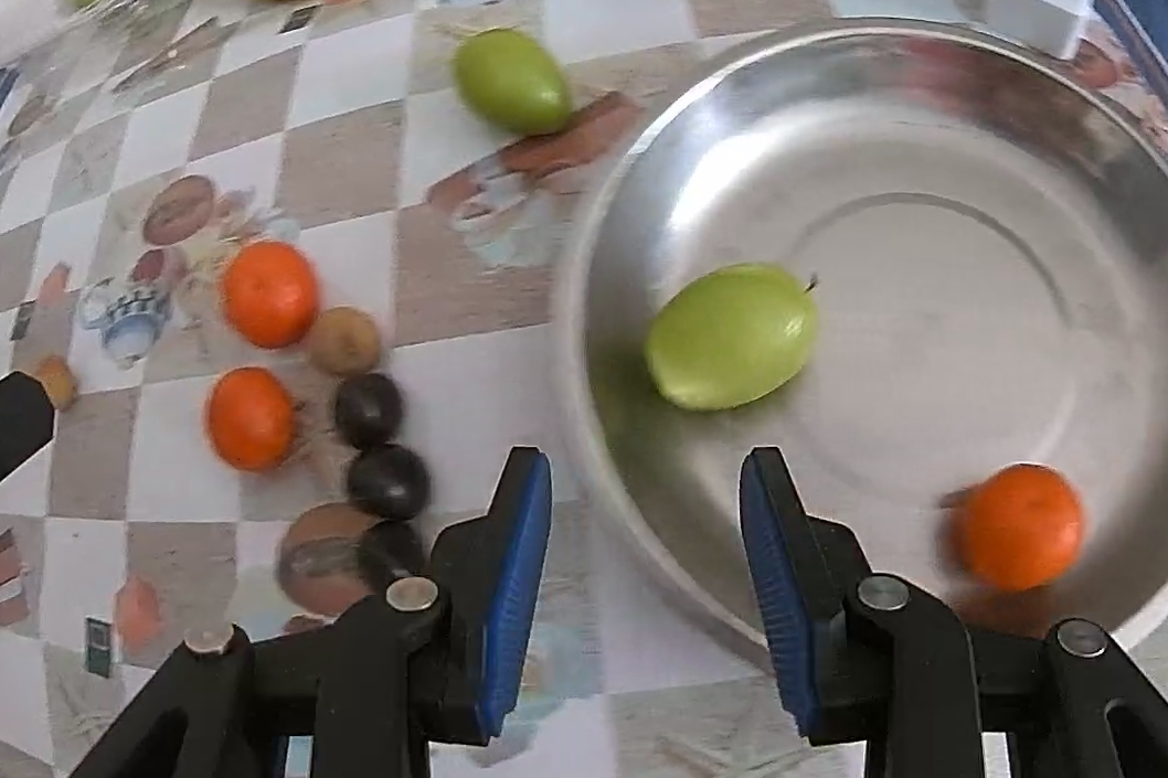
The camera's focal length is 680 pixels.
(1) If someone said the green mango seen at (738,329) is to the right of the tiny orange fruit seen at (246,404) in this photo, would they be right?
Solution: yes
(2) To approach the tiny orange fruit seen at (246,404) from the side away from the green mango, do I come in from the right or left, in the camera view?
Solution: left
